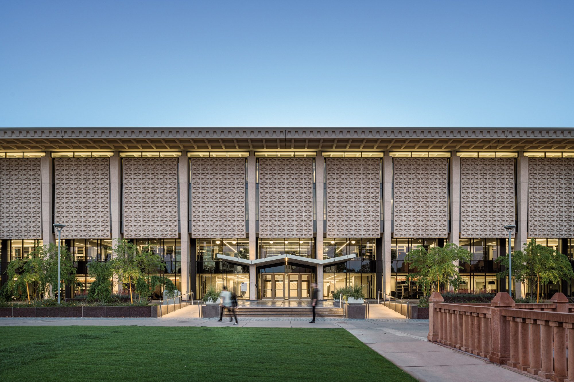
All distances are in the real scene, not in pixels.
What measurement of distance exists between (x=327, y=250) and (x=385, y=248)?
17.2 feet

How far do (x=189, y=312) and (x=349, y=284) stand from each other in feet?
53.0

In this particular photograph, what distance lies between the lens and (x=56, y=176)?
130ft

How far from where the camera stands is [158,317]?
2591 cm

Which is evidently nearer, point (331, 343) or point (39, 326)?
point (331, 343)

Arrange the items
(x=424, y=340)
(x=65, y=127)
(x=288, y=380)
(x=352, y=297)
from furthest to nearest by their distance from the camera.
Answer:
(x=65, y=127) > (x=352, y=297) > (x=424, y=340) > (x=288, y=380)

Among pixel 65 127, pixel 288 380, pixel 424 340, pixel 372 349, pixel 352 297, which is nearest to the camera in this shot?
pixel 288 380

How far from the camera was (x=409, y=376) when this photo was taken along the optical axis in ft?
28.7

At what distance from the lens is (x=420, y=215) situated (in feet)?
130

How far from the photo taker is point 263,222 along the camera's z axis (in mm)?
39438

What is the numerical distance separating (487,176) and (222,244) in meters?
24.7

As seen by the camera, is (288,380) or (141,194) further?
(141,194)

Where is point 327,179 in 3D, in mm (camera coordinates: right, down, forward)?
(3657, -1001, 39656)

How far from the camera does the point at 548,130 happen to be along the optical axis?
36.1m

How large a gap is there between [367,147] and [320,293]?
13.5 m

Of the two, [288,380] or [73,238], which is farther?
[73,238]

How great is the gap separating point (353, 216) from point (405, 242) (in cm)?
557

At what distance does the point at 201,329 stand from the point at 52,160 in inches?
1168

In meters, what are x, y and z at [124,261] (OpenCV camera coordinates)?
(-10.90, 4.71, 29.67)

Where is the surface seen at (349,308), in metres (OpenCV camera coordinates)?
(3.82, 7.20, 27.14)

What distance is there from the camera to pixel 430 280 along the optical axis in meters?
31.0

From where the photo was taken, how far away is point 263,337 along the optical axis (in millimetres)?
14516

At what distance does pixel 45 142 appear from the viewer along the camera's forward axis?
3681 centimetres
